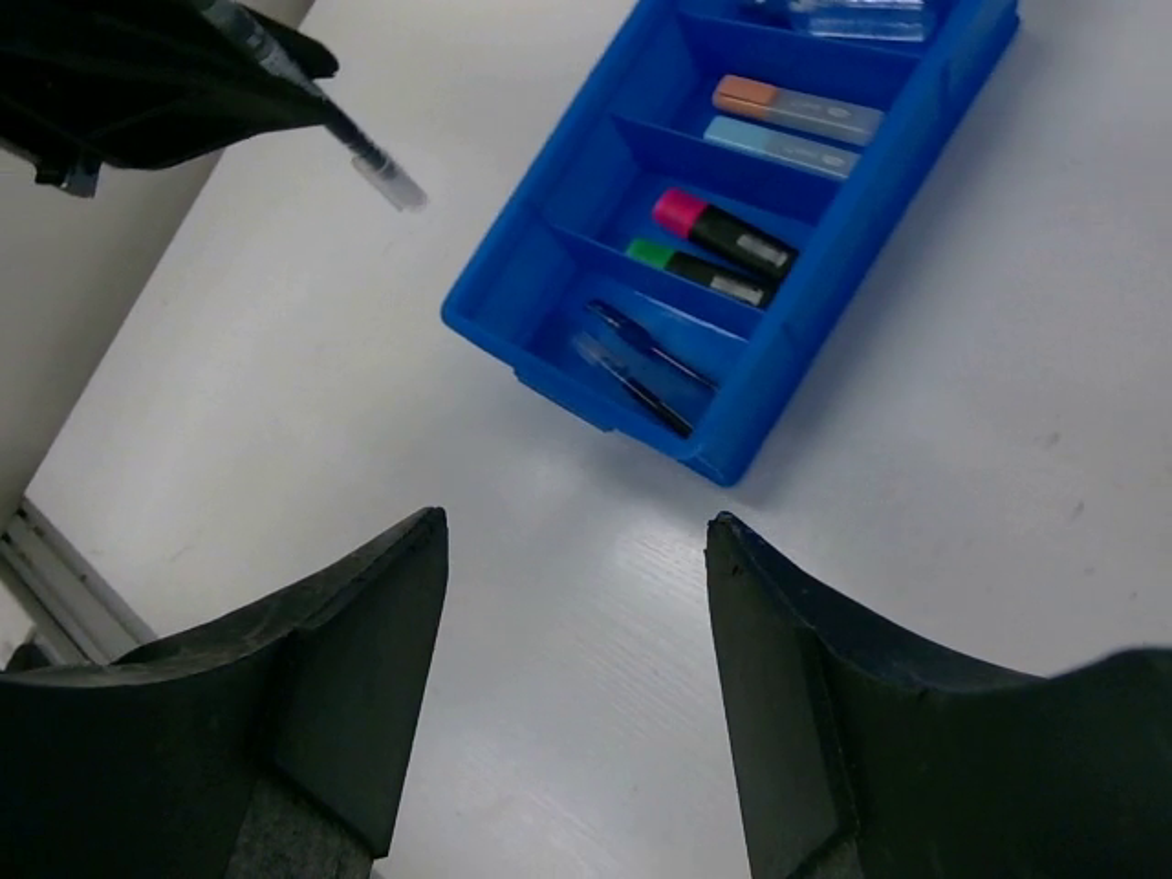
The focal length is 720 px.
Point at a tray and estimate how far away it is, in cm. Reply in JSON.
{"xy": [586, 401], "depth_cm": 38.1}
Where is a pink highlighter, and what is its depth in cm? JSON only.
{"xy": [718, 229], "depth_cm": 44.9}
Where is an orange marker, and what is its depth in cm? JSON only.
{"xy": [793, 105], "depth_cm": 45.6}
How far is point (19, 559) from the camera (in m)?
0.70
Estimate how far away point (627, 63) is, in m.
0.45
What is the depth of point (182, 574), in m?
0.59
